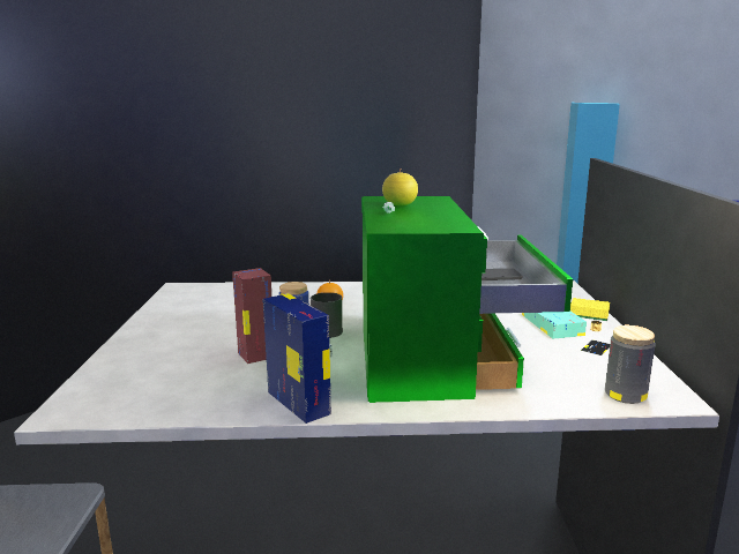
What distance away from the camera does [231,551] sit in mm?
2152

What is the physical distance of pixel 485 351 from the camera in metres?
1.477

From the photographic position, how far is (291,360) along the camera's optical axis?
1.201 meters

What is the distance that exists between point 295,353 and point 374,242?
0.852ft

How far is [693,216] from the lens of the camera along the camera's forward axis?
132.7cm

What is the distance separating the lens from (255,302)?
1.430m

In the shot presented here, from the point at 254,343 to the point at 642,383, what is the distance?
861mm

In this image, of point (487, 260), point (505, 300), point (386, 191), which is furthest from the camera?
point (487, 260)

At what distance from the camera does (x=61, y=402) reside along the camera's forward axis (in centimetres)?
129.9

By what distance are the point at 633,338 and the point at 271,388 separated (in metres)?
0.749

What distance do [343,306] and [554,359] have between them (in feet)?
2.144

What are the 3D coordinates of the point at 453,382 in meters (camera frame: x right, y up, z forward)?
(0.174, -0.219, 1.267)

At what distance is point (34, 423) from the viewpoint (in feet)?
4.008

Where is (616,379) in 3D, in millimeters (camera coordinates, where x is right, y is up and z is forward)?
(513, -213, 1248)

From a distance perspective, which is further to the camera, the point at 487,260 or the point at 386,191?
the point at 487,260

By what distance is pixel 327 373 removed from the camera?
3.935ft

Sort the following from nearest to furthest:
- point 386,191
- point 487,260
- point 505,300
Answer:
1. point 505,300
2. point 386,191
3. point 487,260

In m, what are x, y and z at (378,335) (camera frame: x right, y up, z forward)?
(0.018, -0.117, 1.230)

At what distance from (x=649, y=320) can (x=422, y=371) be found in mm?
684

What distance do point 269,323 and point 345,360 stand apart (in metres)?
0.281

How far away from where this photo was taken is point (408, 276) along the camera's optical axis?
119.6 centimetres

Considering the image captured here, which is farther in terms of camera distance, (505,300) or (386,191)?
(386,191)
